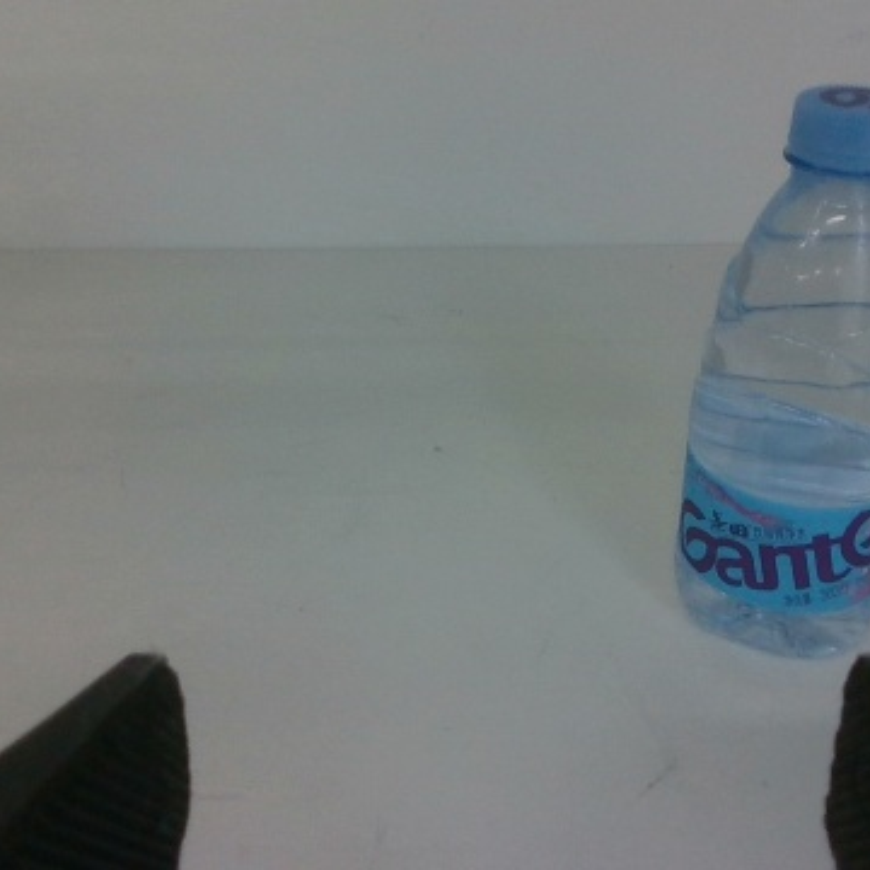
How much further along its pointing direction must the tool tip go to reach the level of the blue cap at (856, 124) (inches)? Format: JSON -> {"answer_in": 6.7}
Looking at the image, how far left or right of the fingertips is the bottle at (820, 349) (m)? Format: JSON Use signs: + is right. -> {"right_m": 0.088}
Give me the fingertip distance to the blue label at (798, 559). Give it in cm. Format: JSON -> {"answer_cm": 21.6}
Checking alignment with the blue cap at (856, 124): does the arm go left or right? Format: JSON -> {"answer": "right"}
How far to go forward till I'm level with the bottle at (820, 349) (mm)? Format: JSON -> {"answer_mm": 178}
